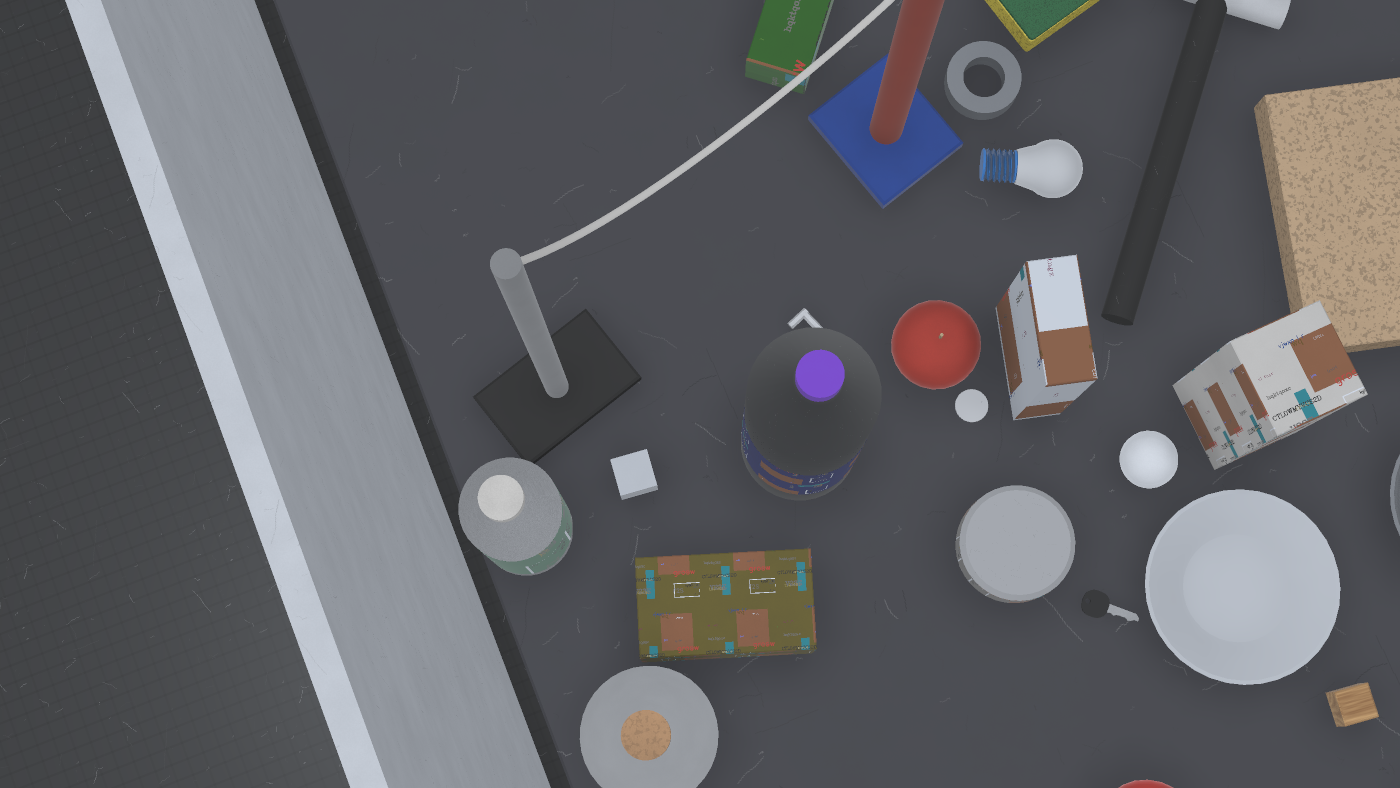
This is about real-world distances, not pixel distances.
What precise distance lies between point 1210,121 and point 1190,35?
68 millimetres

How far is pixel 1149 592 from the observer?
161.7cm

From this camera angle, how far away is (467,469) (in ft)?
5.43

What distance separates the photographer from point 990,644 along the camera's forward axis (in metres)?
1.63

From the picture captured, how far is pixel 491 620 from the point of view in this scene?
2.46 meters

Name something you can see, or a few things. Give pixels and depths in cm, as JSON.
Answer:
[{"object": "box", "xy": [725, 605], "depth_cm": 156.2}]

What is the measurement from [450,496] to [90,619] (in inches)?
16.65

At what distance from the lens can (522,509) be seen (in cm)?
144.7

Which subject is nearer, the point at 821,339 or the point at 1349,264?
the point at 821,339

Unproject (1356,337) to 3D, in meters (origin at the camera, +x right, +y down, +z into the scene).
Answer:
(0.487, -0.042, 1.633)

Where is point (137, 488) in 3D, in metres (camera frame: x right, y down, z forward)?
(-0.634, 0.107, 2.479)

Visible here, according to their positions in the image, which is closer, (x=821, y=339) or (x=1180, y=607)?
(x=821, y=339)

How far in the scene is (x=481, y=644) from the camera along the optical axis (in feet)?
7.37

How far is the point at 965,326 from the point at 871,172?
0.15 meters

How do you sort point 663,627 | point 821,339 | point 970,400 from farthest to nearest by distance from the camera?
1. point 970,400
2. point 663,627
3. point 821,339

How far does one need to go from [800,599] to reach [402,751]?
13.14 inches

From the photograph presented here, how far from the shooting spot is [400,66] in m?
1.70

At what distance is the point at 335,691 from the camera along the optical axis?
1254 millimetres
